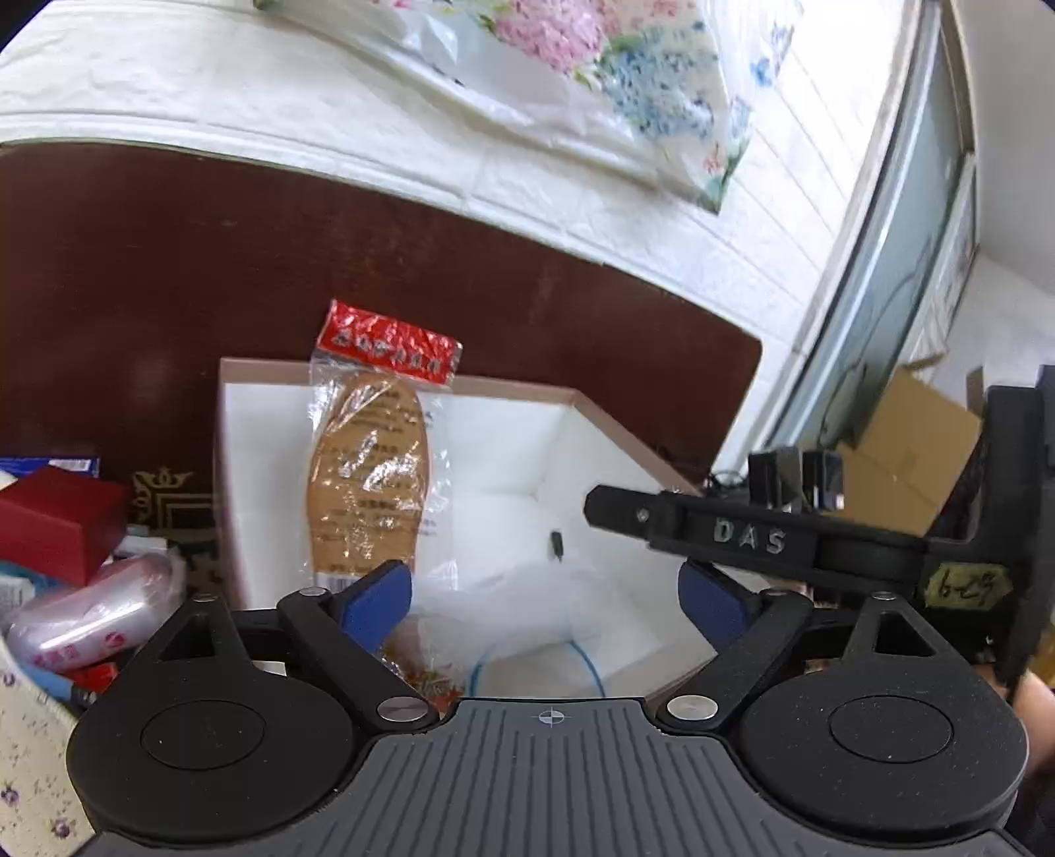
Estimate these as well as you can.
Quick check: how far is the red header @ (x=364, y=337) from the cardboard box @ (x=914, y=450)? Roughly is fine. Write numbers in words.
Fifty-two inches
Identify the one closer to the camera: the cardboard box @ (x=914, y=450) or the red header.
The red header
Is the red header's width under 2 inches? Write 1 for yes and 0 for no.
1
